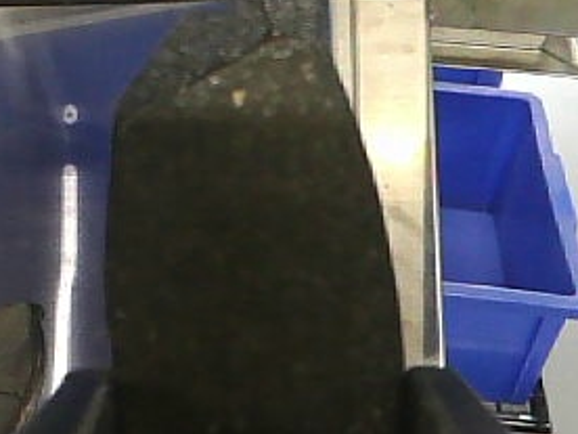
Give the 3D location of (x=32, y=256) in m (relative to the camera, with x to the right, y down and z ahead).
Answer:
(-0.119, 0.018, 0.475)

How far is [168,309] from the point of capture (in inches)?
4.56

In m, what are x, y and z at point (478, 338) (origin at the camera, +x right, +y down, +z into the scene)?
(0.198, 0.127, 1.096)

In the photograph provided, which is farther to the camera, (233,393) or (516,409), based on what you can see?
(516,409)

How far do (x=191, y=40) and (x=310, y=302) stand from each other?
0.036m

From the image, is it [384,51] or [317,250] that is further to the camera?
[384,51]

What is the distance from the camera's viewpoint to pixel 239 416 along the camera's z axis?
0.117m

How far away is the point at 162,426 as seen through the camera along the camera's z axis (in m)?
0.117

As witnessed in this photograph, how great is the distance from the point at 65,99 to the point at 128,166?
0.473 metres

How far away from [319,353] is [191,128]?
0.094 feet

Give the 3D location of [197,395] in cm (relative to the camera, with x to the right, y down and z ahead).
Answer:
(-1.0, 2.0, 11.7)

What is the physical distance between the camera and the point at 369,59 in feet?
1.907

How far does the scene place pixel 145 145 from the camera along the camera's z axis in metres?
0.113

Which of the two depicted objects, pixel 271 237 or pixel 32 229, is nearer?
pixel 271 237

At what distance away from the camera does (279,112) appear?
0.372 ft

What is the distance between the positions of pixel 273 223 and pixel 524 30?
63.5 centimetres

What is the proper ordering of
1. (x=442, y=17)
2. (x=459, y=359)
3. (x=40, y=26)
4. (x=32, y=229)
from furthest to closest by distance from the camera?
(x=459, y=359) → (x=442, y=17) → (x=40, y=26) → (x=32, y=229)

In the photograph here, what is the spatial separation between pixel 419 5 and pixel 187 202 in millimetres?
533

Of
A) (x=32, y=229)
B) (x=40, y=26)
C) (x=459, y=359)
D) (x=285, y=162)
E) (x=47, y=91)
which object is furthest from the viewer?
(x=459, y=359)

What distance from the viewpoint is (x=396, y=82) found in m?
0.564

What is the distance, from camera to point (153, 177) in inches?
4.47

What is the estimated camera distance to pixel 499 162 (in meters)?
1.307
